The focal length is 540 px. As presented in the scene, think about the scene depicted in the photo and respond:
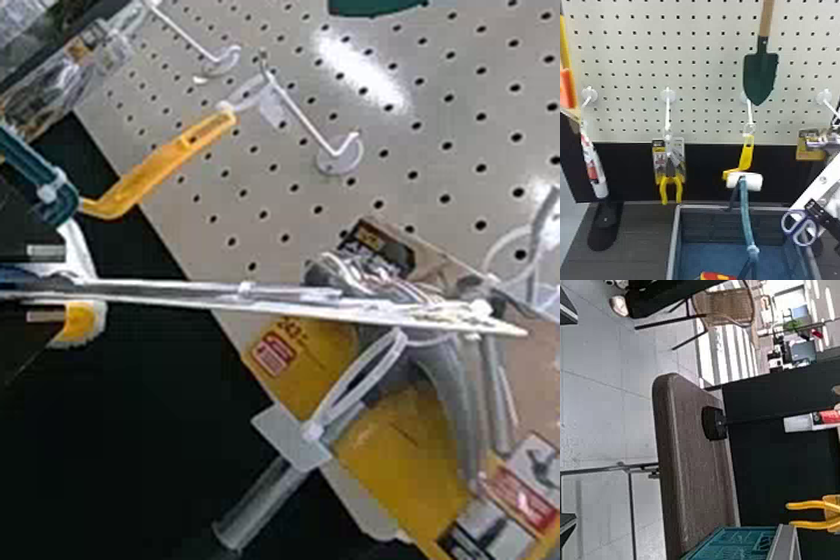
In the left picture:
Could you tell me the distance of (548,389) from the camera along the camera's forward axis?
0.592ft

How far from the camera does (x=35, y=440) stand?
36.6 centimetres

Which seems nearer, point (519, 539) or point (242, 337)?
point (519, 539)

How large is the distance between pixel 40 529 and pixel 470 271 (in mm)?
303

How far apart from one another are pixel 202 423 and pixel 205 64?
323mm

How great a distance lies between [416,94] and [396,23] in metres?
0.082

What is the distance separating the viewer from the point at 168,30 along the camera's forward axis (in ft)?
1.793

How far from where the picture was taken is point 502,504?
16.9 centimetres

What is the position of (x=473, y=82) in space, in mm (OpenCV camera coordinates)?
(130, -133, 358)

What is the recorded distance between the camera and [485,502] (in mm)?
172

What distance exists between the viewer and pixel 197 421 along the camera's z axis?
329mm

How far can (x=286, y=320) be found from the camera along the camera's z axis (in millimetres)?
246

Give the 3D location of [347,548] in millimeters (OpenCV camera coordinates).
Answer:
(34, 136, 269)

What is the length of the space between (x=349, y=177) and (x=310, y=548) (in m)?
0.228

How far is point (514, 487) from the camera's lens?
0.559 ft

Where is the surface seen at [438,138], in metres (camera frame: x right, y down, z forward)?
(0.103, -0.092, 0.348)

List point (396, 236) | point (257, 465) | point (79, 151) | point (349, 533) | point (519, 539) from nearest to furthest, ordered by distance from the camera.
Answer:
point (519, 539)
point (396, 236)
point (349, 533)
point (257, 465)
point (79, 151)

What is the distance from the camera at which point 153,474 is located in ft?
1.059

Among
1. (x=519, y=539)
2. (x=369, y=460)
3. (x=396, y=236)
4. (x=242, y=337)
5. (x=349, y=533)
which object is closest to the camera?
(x=519, y=539)

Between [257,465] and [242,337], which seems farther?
[242,337]

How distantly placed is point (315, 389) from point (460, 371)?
66 mm

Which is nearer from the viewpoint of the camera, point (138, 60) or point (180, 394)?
point (180, 394)

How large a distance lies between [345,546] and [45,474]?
20.5cm
